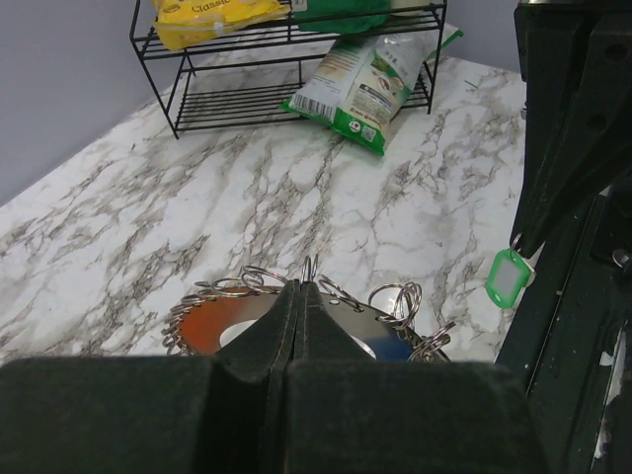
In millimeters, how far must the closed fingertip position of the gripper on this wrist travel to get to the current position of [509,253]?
146

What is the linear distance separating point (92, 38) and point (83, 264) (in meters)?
0.369

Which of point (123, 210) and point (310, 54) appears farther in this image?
point (310, 54)

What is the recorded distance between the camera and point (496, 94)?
0.651m

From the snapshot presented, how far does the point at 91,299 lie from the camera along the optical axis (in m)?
0.479

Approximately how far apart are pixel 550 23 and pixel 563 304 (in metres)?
0.345

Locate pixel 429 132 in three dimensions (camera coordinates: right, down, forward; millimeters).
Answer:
(174, -171, 606)

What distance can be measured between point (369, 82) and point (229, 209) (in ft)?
0.888

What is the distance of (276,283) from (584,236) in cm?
38.3

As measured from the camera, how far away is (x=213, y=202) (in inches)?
21.95

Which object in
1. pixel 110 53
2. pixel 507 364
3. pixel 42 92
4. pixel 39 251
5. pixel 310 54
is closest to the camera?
pixel 507 364

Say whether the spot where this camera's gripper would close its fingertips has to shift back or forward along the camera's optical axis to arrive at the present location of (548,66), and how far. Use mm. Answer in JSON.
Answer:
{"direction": "forward", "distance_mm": 32}

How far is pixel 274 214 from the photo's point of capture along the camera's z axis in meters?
0.535

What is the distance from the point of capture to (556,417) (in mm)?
359

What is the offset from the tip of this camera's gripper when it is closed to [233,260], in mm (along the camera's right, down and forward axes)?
(-103, 5, 346)

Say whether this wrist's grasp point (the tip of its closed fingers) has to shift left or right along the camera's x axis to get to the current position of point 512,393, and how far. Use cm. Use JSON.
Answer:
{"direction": "right", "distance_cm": 2.2}

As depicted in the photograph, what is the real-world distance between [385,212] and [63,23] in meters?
0.550

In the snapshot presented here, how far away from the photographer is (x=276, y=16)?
49.0 centimetres

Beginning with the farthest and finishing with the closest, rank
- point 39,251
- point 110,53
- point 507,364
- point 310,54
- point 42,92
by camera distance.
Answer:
point 310,54
point 110,53
point 42,92
point 39,251
point 507,364

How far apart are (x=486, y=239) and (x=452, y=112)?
0.260 meters

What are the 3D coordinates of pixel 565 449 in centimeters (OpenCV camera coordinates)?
(22.1, 18.7, 34.3)

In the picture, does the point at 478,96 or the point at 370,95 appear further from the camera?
the point at 478,96

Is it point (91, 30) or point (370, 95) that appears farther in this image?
point (91, 30)

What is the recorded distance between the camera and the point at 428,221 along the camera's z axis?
0.505m

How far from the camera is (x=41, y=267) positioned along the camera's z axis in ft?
1.692

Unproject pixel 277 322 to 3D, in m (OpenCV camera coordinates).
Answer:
(-0.011, 0.021, 0.101)

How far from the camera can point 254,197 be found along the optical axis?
55.6 cm
